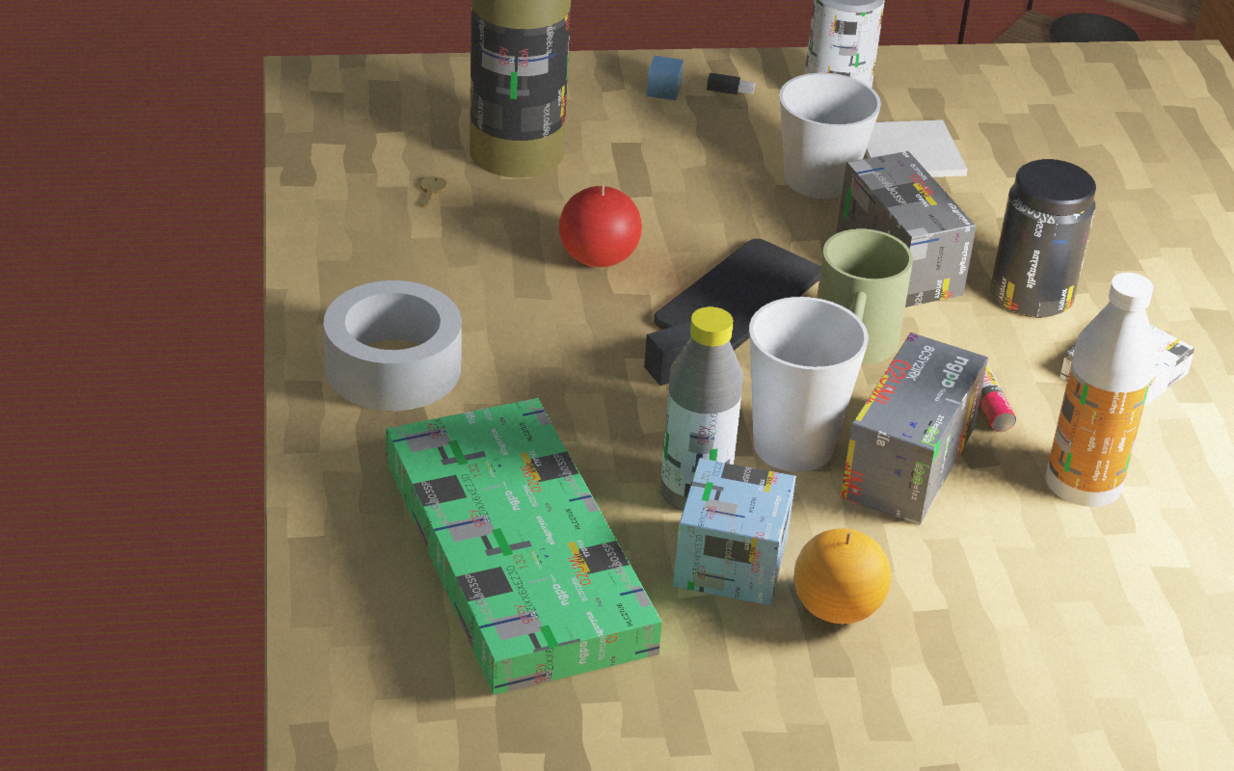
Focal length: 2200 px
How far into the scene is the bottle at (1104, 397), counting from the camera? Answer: Roughly 1.64 meters from the viewpoint.
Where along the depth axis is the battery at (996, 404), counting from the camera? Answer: Close to 1.76 meters.
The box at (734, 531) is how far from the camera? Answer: Close to 1.56 meters.
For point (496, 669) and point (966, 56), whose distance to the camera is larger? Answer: That's point (966, 56).
